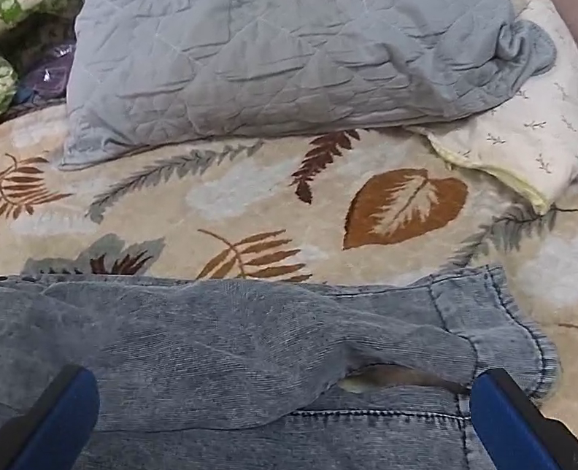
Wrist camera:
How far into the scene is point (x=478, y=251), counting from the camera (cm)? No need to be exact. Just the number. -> 38
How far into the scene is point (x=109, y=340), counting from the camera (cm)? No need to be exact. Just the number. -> 32
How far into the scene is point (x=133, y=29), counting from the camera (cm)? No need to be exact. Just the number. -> 53
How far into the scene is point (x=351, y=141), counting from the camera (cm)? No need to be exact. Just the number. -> 56
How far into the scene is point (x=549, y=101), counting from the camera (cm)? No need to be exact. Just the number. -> 46
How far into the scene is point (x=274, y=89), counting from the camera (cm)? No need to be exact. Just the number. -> 51
